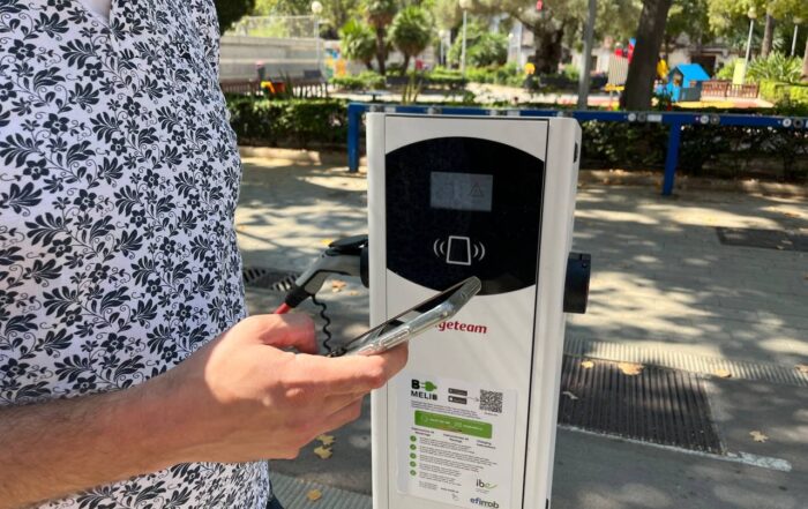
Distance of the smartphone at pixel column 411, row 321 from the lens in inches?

24.7 inches

